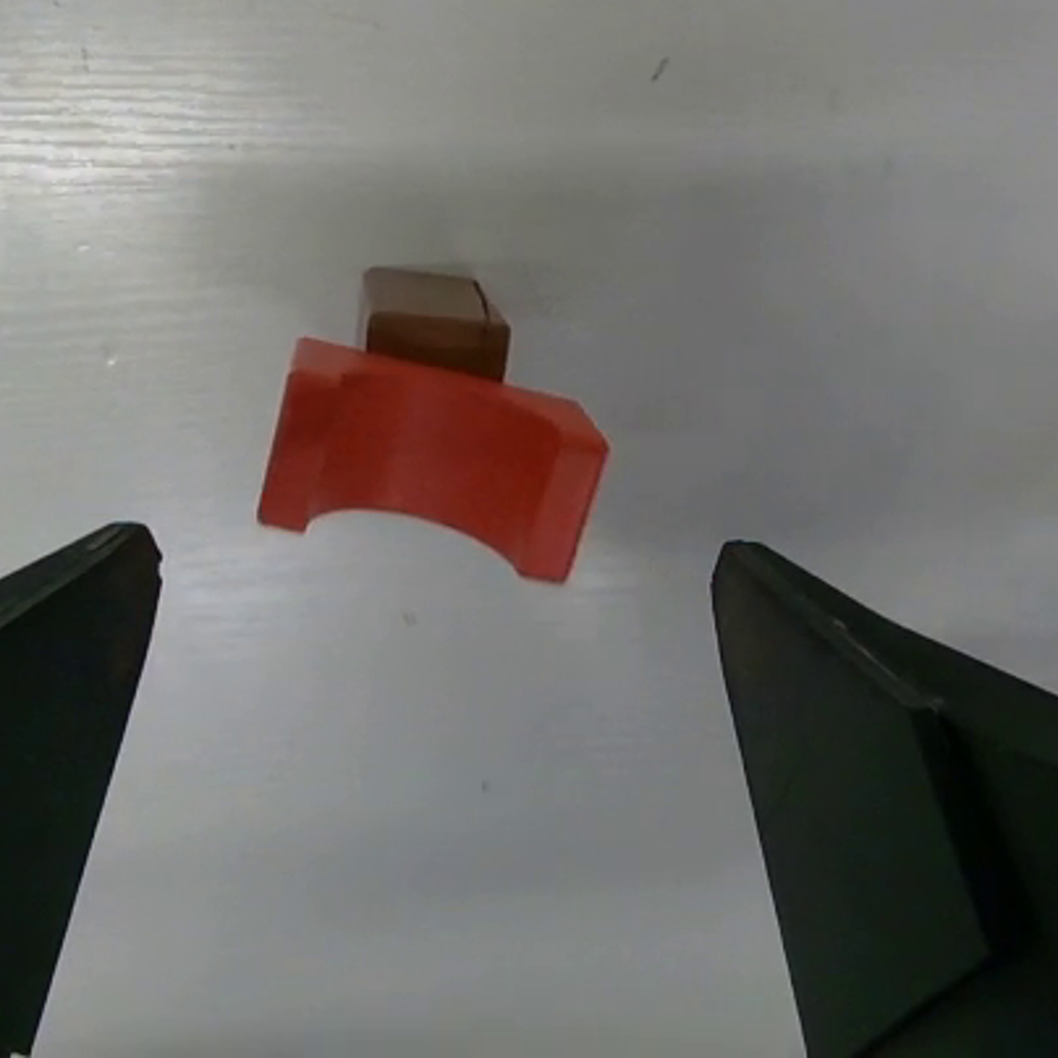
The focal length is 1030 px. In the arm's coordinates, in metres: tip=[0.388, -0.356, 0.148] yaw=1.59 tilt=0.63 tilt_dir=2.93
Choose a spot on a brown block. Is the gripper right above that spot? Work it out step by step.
Brown block: pixel (428, 318)
Going straight down, the gripper lands at: (398, 451)
Gap right in the picture ≈ 0.008 m
Gap up in the picture ≈ 0.024 m
Picture right, in the arm's axes = (cos(yaw), sin(yaw)) = (cos(1.59), sin(1.59)) = (-0.019, 1.000)
Picture up, in the arm's axes = (-sin(yaw), cos(yaw)) = (-1.000, -0.019)
Move = gap right · picture right + gap up · picture up = 0.008 · (-0.019, 1.000) + 0.024 · (-1.000, -0.019) = (-0.024, 0.008) m
Goal = tip + move = (0.388, -0.356) + (-0.024, 0.008) = (0.364, -0.348) m
Length of the move = √((-0.024)² + 0.008²) = 0.025 m
Lined up (within 0.02 m)? 0.025 ≥ 0.02, so no
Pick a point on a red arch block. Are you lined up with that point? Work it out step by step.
Red arch block: pixel (498, 462)
Going straight down, the gripper lands at: (398, 451)
Gap right in the picture ≈ 0.019 m
Gap up in the picture ≈ -0.001 m
Picture right, in the arm's axes = (cos(yaw), sin(yaw)) = (cos(1.59), sin(1.59)) = (-0.019, 1.000)
Picture up, in the arm's axes = (-sin(yaw), cos(yaw)) = (-1.000, -0.019)
Move = gap right · picture right + gap up · picture up = 0.019 · (-0.019, 1.000) + (-0.001) · (-1.000, -0.019) = (0.001, 0.019) m
Goal = tip + move = (0.388, -0.356) + (0.001, 0.019) = (0.389, -0.337) m
Length of the move = √(0.001² + 0.019²) = 0.019 m
Lined up (within 0.02 m)? 0.019 < 0.02, so yes
